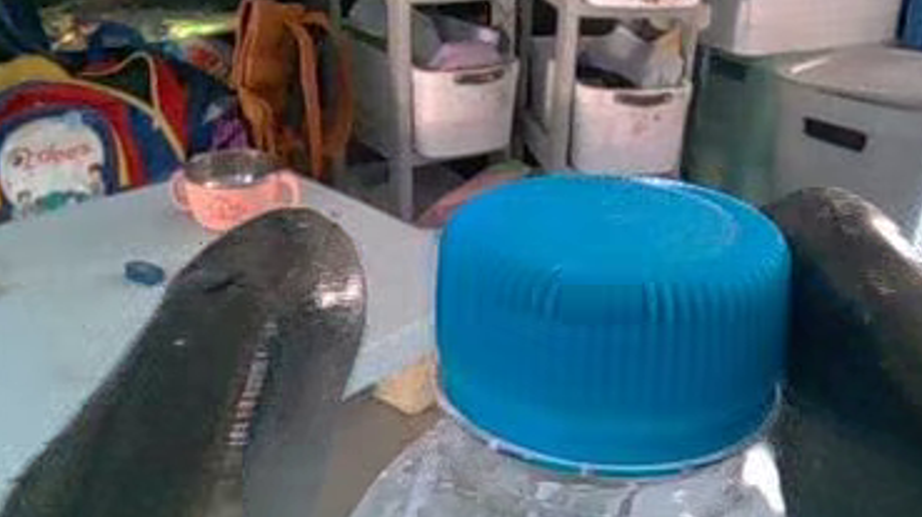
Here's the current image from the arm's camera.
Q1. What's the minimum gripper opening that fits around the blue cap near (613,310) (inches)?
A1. 1.2 inches.

